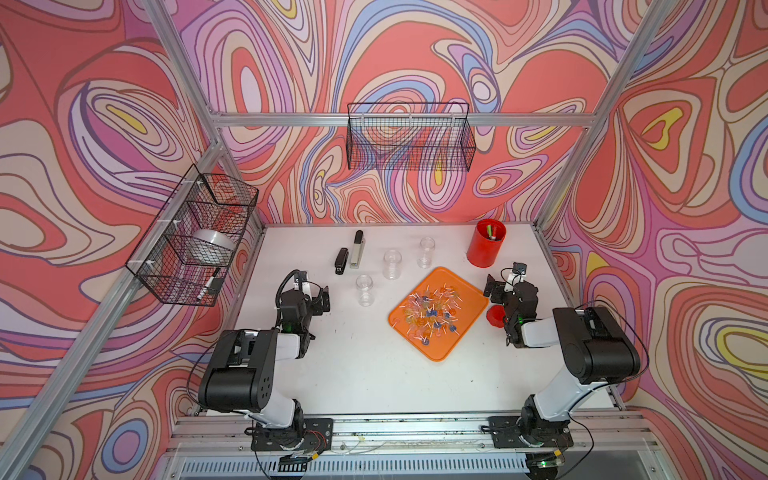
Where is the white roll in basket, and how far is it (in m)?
(204, 245), 0.711 m
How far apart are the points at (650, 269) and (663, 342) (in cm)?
17.7
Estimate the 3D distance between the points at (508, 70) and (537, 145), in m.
0.29
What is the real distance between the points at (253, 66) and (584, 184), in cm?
111.3
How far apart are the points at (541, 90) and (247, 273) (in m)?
1.16
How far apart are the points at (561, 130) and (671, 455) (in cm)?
93.3
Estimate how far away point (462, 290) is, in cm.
102.3
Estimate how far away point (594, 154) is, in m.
0.95
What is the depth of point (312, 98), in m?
0.89
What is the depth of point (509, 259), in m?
1.10
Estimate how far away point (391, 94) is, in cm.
88.3
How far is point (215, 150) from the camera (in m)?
0.93
